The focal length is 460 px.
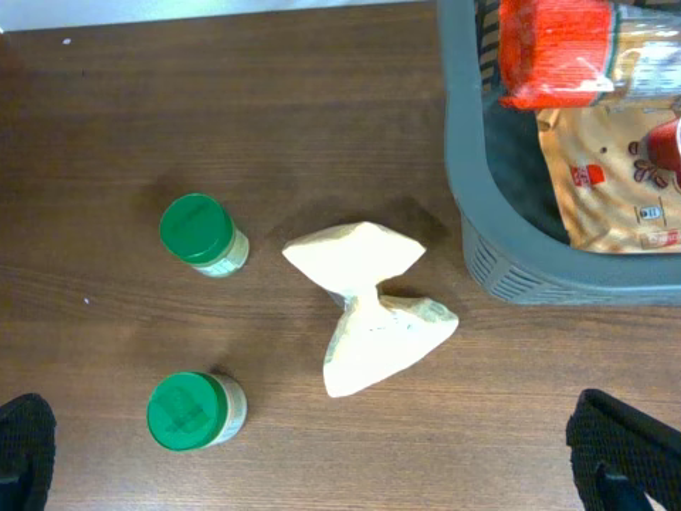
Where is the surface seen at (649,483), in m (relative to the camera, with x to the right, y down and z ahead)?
(0.052, 0.038, 0.077)

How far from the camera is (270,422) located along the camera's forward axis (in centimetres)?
46.3

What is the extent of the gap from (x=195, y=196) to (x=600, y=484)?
425 mm

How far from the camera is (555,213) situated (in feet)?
1.511

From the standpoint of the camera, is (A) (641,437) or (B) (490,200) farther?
(B) (490,200)

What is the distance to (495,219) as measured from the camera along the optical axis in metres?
0.207

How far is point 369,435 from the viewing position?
44.8cm

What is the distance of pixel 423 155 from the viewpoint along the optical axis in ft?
1.732

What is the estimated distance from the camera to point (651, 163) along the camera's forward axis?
0.371 meters

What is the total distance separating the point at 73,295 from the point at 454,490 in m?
0.464

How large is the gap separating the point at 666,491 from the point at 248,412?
439 millimetres

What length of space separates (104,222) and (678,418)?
642mm

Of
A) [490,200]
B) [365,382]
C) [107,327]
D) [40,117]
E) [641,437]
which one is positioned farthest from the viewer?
[40,117]

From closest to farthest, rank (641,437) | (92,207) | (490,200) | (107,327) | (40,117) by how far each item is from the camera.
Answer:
(641,437) < (490,200) < (107,327) < (92,207) < (40,117)

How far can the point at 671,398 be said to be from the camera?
0.424 metres

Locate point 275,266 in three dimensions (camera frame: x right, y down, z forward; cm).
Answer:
(-7.1, 1.2, 51.2)

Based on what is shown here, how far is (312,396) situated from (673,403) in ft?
1.115

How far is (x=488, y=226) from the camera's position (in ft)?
0.678

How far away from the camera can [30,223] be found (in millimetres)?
570

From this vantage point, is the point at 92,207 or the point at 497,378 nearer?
the point at 497,378

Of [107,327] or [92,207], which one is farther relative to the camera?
[92,207]

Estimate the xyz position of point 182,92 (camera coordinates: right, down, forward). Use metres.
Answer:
(-0.206, -0.211, 0.598)

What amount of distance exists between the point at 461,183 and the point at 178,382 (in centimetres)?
31.3
